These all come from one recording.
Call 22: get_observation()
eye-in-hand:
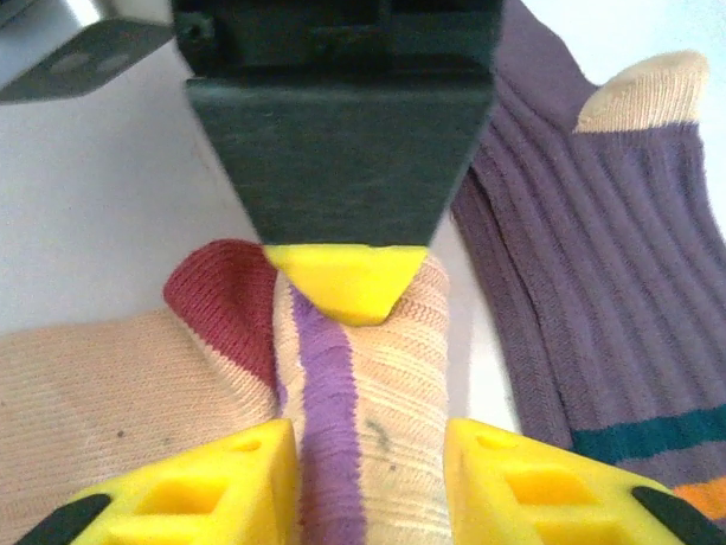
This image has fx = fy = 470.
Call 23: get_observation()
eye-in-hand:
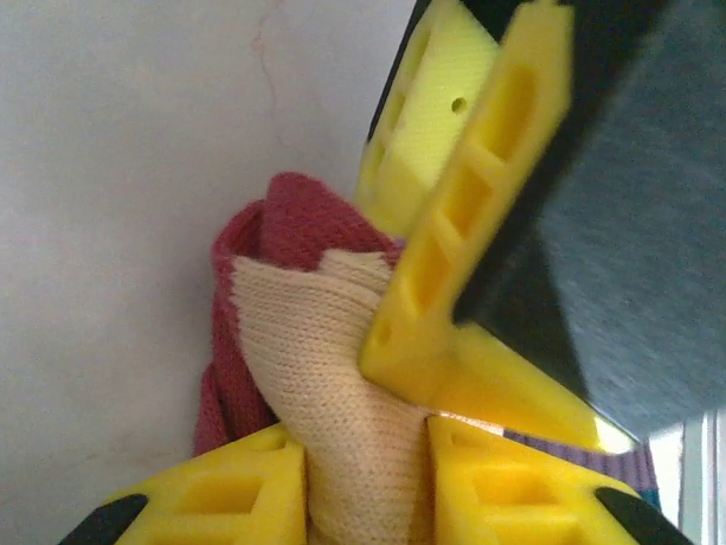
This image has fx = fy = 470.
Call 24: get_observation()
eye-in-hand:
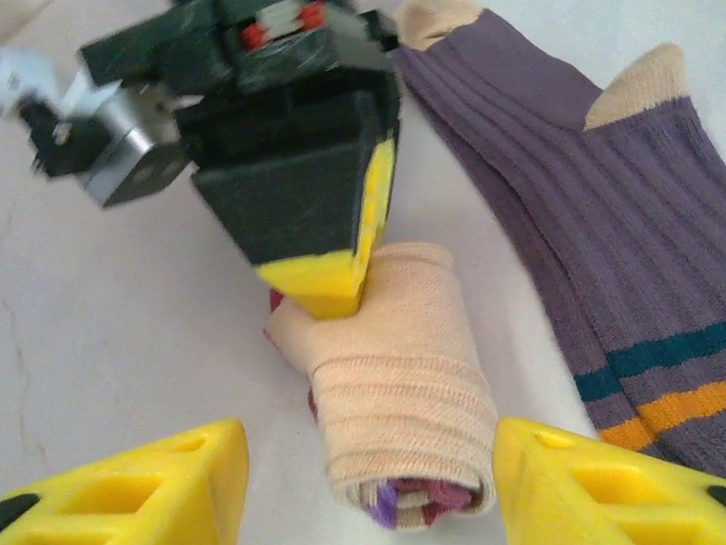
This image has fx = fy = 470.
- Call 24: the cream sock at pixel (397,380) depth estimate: 5.5 inches.
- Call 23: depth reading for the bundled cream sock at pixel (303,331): 3.0 inches.
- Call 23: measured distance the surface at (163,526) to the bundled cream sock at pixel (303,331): 1.3 inches.
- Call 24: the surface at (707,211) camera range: 7.1 inches.
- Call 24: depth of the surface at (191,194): 11.0 inches.
